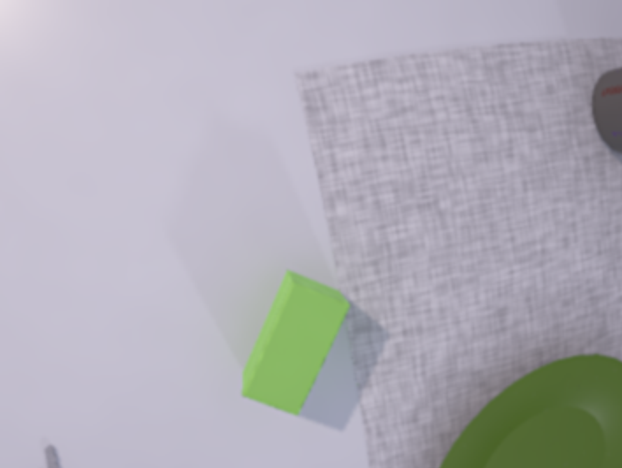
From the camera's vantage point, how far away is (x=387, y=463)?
0.283 meters

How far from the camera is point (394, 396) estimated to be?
0.279 meters

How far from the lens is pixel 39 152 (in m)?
0.243

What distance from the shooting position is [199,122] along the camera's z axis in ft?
0.827

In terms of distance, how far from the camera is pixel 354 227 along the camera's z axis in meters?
0.266

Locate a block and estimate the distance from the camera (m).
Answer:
(294, 343), 0.234 m

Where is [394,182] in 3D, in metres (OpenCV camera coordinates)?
(0.044, -0.027, 0.266)

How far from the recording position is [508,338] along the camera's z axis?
284mm

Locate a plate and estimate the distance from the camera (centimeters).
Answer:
(552, 460), 29.4 centimeters

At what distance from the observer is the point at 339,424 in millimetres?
278

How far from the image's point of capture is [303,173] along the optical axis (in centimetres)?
26.1

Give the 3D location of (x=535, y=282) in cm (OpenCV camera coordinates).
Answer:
(13.3, 2.6, 28.2)
